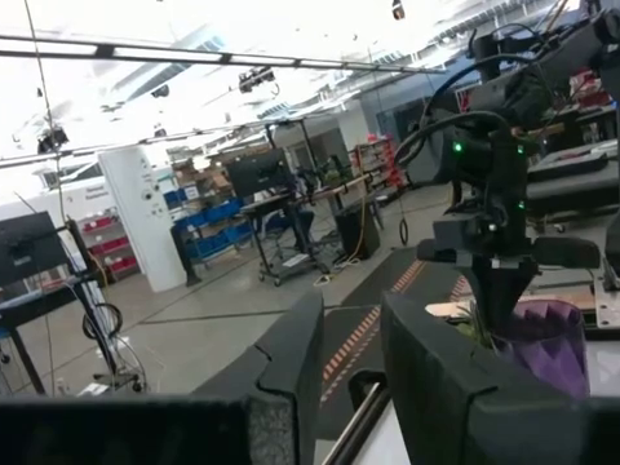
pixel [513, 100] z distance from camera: 0.44 meters.
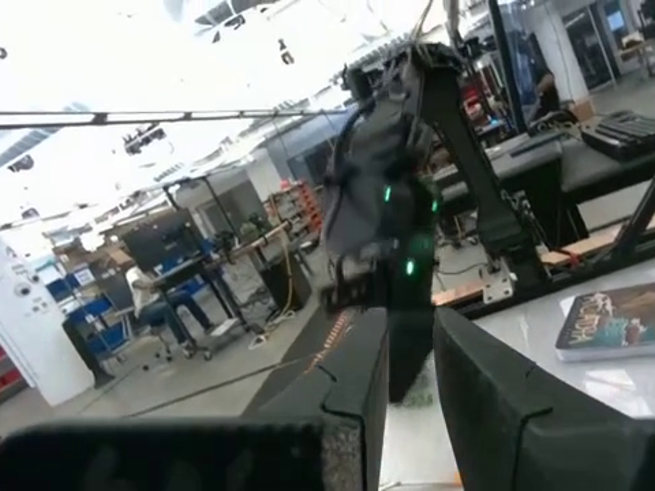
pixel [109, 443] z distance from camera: 0.04 meters.
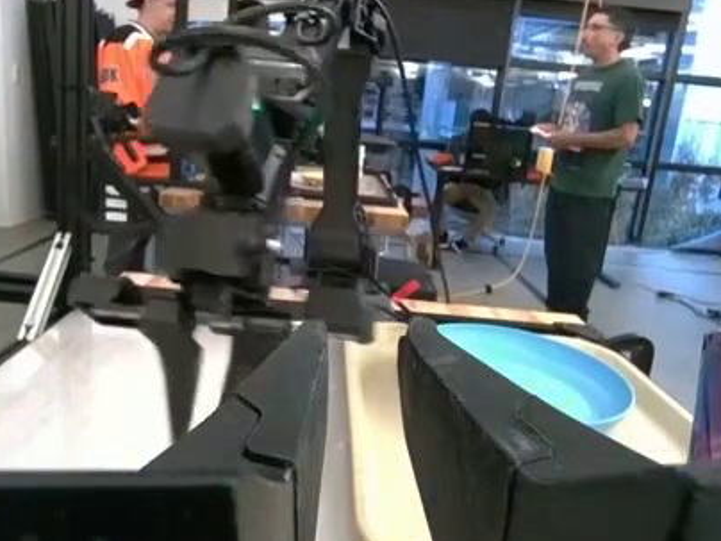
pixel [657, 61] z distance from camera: 4.68 meters.
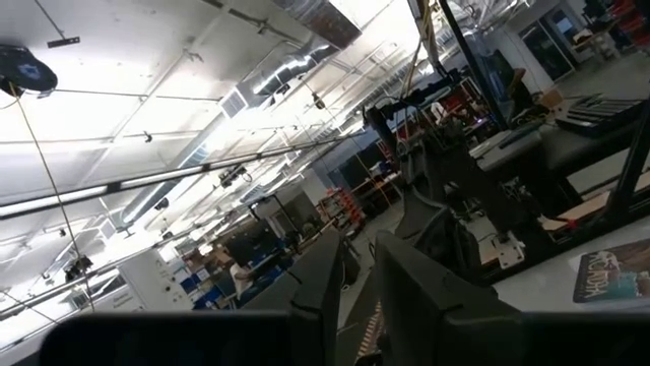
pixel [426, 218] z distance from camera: 0.31 meters.
